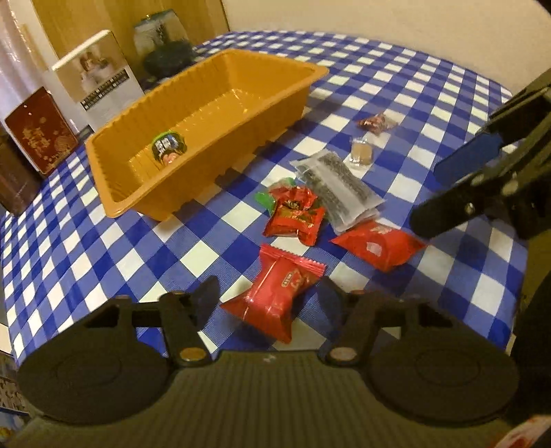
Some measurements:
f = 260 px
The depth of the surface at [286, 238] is 8.4 inches.
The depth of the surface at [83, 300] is 8.2 inches.
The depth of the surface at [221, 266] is 8.3 inches.
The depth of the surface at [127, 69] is 15.4 inches.
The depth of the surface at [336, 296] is 4.2 inches.
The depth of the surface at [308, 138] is 11.1 inches.
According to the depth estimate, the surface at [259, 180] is 10.3 inches from the camera.
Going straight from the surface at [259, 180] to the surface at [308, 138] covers 3.1 inches.
